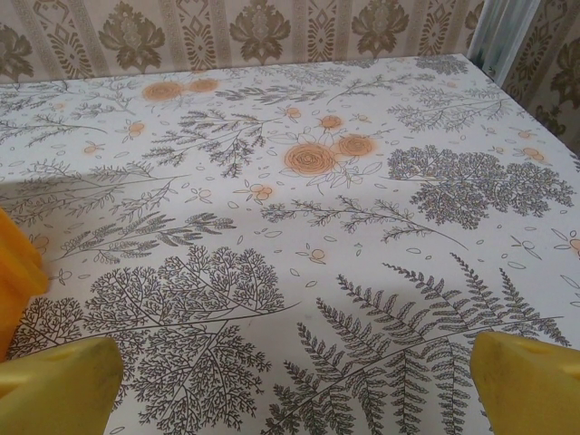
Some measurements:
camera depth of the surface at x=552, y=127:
15.1 in
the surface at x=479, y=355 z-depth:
3.6 in
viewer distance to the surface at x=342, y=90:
14.0 in
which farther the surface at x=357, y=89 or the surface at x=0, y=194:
The surface at x=357, y=89
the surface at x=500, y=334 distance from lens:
3.4 in
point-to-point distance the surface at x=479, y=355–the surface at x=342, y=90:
12.2 in
